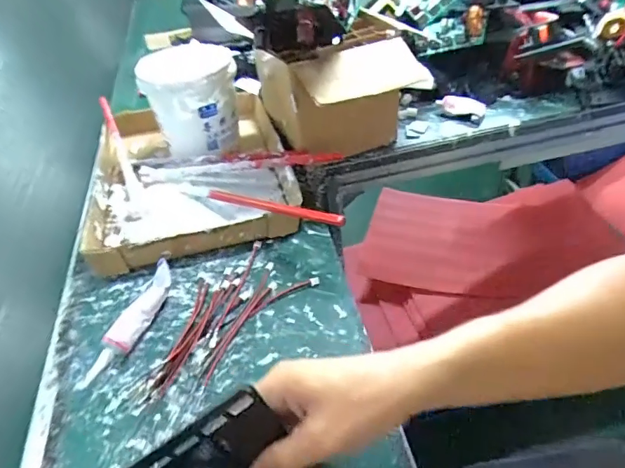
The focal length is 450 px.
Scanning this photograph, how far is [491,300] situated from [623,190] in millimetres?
632

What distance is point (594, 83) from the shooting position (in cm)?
63.6

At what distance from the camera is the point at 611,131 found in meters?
0.67

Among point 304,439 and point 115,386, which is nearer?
point 304,439

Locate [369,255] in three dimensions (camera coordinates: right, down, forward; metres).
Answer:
(0.131, 0.049, 1.048)

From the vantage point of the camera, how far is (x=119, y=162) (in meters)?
0.61

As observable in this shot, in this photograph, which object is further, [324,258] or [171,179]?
[171,179]

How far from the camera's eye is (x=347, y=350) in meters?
0.40

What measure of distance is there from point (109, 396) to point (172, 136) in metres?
0.36

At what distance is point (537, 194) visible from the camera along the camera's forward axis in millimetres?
1088

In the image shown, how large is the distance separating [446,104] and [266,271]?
0.38 m

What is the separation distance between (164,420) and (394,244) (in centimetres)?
78.7

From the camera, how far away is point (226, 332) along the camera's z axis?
16.35 inches

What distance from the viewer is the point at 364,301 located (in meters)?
1.00

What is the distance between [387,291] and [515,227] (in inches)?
14.49

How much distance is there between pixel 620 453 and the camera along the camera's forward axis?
1.532ft

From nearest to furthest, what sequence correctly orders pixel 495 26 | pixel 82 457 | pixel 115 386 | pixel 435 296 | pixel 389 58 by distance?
1. pixel 82 457
2. pixel 115 386
3. pixel 389 58
4. pixel 495 26
5. pixel 435 296

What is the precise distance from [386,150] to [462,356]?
0.37m

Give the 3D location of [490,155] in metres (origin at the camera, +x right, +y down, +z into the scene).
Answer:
(0.257, -0.113, 0.655)

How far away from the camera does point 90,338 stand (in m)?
0.43

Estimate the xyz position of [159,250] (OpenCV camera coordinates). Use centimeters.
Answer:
(-16.1, 1.7, 48.0)

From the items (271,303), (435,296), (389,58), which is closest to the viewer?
(271,303)

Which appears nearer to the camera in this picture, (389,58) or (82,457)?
(82,457)
